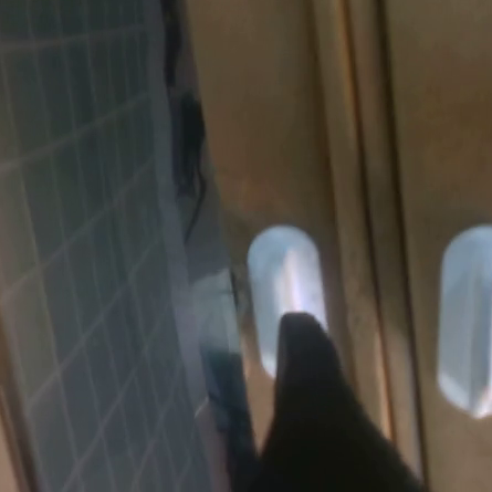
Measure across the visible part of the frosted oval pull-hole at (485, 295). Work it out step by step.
Actual span ≈ 3.9 cm
Opposite edges: (479, 417), (489, 226)
Span in pixels = sqrt((489 - 479)^2 + (417 - 226)^2) = 191 px
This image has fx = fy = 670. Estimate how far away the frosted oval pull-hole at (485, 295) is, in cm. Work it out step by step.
Distance from the camera = focal length * actual span / span in pixels = 670 * 3.9 / 191 = 13.7 cm
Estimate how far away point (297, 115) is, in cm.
14.4
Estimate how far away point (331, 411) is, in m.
0.081
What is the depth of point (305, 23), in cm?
13.8
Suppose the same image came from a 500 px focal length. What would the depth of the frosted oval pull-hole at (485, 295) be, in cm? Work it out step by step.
Distance from the camera = focal length * actual span / span in pixels = 500 * 3.9 / 191 = 10.2 cm
